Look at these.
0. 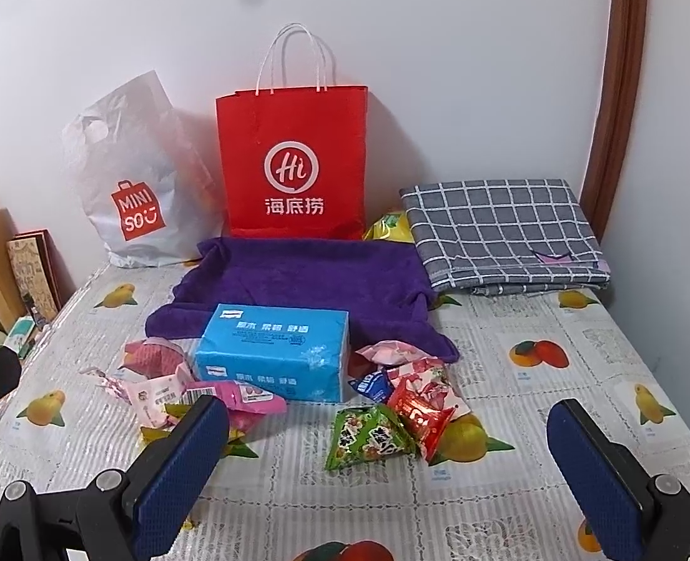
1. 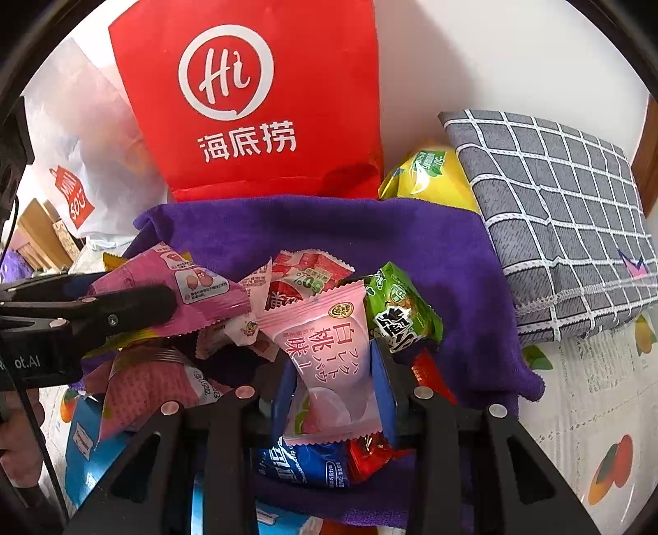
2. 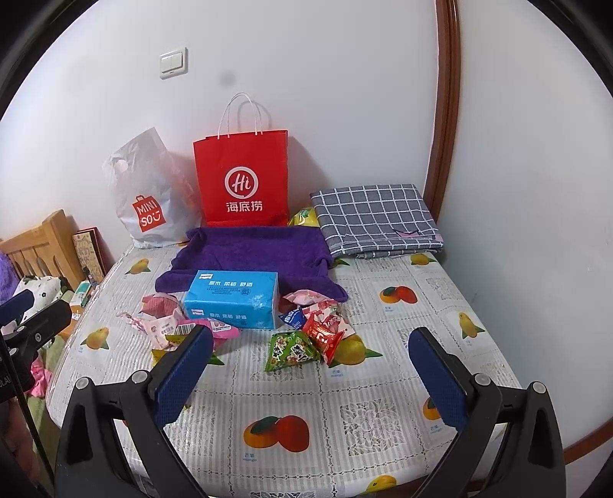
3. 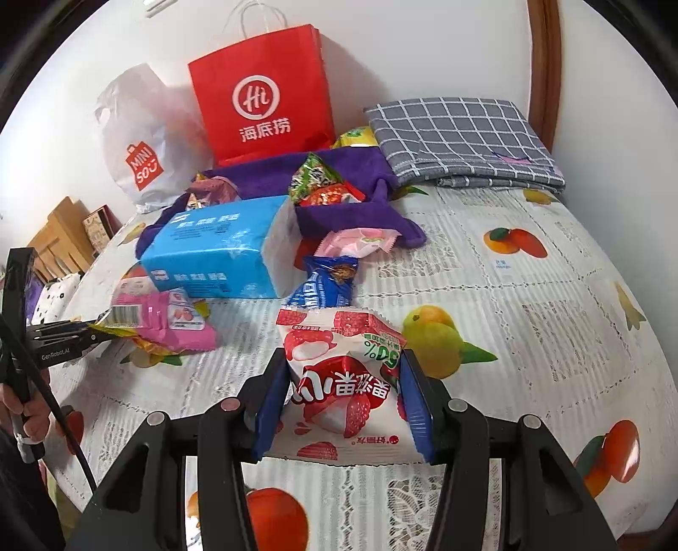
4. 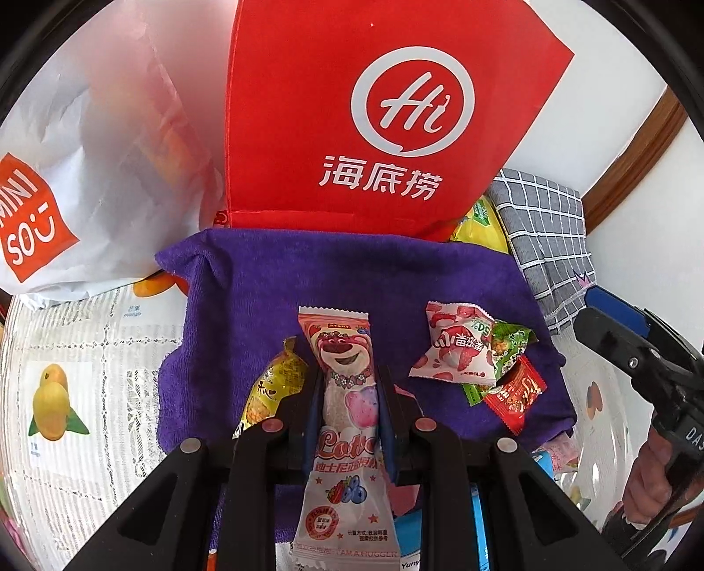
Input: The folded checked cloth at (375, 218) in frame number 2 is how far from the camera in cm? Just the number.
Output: 63.0
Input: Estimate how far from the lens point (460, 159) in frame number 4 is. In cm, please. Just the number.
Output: 17.5
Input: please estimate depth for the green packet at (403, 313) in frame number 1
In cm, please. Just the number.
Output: 11.9
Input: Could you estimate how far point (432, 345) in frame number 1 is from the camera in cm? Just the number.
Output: 13.9
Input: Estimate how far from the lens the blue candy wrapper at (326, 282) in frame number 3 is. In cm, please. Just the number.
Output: 20.8
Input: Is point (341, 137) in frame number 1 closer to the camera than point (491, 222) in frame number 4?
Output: Yes.
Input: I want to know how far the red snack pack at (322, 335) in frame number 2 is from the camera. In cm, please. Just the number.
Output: 33.2
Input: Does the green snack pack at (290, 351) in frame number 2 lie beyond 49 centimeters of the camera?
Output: No.
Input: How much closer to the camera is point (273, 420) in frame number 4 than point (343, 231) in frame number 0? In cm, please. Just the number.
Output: 54.7
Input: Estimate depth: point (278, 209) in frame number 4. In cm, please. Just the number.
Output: 19.3
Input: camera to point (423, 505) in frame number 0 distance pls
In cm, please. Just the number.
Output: 28.1
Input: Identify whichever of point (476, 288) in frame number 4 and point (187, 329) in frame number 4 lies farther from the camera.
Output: point (476, 288) in frame number 4
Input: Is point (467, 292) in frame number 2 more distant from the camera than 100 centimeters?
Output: No.
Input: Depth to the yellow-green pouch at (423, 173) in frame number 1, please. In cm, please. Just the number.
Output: 19.8
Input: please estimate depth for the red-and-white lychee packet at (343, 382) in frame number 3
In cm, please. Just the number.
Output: 9.8
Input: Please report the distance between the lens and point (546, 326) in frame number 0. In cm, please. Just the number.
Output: 47.9
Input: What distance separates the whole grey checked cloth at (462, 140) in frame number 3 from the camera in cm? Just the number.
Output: 36.7
